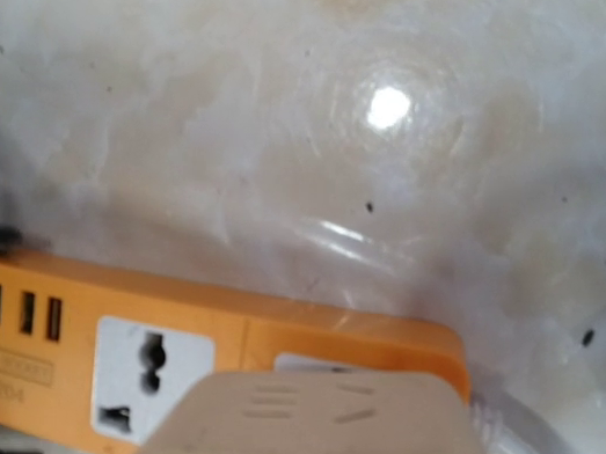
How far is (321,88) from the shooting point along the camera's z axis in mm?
171

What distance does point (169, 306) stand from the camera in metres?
0.150

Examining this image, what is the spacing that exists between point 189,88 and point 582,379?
14.6cm

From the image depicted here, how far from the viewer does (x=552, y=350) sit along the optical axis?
15.9cm

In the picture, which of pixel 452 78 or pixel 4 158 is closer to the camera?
pixel 452 78

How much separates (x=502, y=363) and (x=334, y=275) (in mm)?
55

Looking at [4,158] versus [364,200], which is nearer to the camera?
[364,200]

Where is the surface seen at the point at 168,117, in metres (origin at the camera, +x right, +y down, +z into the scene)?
(-0.042, -0.034, 0.181)

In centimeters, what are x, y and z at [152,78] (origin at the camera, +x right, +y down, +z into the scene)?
(-4.8, -4.7, 18.2)

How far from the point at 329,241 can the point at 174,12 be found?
8.8 cm

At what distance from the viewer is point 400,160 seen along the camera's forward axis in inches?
6.58

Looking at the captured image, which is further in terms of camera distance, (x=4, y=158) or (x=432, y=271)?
(x=4, y=158)

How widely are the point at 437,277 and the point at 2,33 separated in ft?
0.565

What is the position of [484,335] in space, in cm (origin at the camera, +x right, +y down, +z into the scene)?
(5.2, 3.1, 16.3)

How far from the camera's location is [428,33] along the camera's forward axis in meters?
0.164

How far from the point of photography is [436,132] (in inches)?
6.49

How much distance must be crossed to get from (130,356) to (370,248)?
7.3 cm

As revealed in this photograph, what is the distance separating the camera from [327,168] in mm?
172

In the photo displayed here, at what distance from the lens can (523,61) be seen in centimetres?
15.9

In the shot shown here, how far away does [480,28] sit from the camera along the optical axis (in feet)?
0.529

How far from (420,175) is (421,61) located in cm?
3.3
